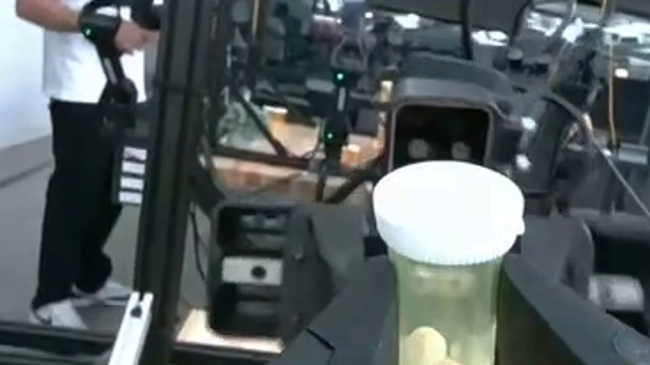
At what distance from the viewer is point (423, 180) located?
103mm

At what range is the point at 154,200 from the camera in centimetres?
54.2

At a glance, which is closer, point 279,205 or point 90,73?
point 279,205

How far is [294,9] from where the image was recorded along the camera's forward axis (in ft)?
13.000

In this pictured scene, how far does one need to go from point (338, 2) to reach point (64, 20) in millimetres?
2422

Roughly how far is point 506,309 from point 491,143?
0.150m

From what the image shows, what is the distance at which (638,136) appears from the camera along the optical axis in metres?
4.535

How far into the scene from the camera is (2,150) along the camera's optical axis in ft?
13.076

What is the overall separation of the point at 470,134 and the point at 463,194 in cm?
14.3

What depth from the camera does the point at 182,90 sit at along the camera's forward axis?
519 millimetres

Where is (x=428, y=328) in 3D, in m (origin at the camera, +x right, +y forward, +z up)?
(0.019, 0.104, -0.027)

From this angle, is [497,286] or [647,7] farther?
[647,7]

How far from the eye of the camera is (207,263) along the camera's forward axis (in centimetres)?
23.7

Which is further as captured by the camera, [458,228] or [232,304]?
[232,304]

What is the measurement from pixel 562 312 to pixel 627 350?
0.013 m

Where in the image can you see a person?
[96, 87]

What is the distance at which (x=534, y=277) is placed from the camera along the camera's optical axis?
0.305 ft

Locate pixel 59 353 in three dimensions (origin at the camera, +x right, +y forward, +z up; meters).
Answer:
(-0.263, 0.614, -0.173)
